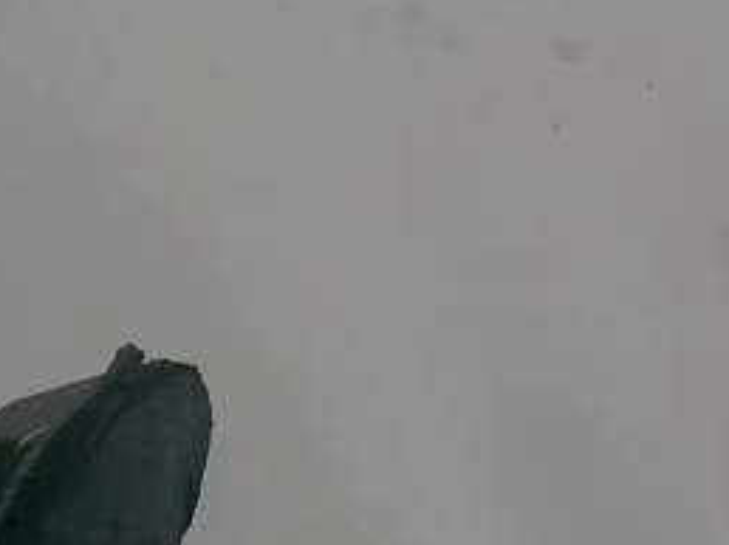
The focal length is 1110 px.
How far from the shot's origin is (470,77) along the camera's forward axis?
0.782ft

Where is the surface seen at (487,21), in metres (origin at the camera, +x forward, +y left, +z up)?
(0.245, -0.027, 0.056)

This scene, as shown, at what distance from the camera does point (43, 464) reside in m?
0.075

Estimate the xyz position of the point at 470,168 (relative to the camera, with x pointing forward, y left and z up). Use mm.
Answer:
(230, -22, 22)

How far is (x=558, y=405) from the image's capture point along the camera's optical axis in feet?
0.695

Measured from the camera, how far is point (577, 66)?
0.803 ft

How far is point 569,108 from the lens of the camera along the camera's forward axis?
9.46 inches

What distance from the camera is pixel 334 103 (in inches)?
9.05

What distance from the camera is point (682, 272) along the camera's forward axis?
0.230 meters

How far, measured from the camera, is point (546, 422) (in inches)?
8.24

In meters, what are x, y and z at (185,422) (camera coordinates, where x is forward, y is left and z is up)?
(0.102, 0.016, -0.013)

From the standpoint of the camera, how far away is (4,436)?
0.253 ft
